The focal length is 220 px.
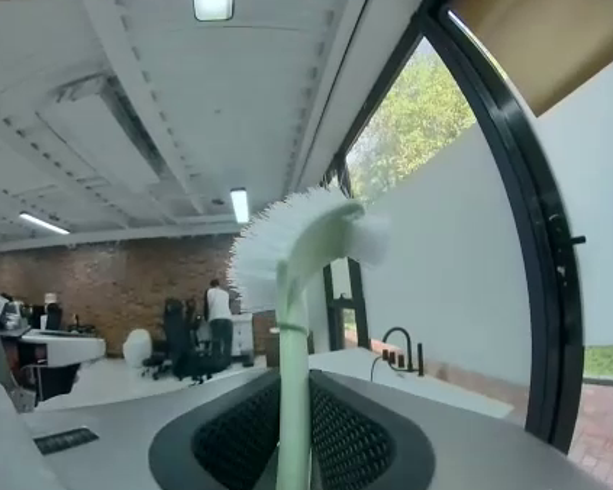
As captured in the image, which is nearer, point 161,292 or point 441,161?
point 441,161

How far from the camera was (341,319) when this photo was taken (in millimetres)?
3254

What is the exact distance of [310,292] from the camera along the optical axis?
3440 mm

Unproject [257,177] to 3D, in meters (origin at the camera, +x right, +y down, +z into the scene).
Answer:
(-0.865, -1.199, 3.730)

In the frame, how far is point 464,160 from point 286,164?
281.2 centimetres

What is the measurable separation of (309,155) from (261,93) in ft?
3.402

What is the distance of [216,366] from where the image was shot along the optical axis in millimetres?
2313

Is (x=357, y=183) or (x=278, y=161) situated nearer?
(x=357, y=183)

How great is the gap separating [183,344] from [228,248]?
283.4 centimetres

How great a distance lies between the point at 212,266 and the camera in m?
4.689

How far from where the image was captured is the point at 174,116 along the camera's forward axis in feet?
7.053

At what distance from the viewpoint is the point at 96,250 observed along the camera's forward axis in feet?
13.473

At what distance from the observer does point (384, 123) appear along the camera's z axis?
1816 millimetres

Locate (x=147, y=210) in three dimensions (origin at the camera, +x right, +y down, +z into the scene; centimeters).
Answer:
(-353.3, -78.9, 417.4)

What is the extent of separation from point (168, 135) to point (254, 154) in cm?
123.4

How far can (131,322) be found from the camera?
3914 millimetres

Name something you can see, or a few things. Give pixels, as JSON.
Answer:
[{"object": "bristles", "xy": [294, 229]}, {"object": "handle", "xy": [289, 424]}]

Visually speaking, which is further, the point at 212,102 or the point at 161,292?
the point at 161,292
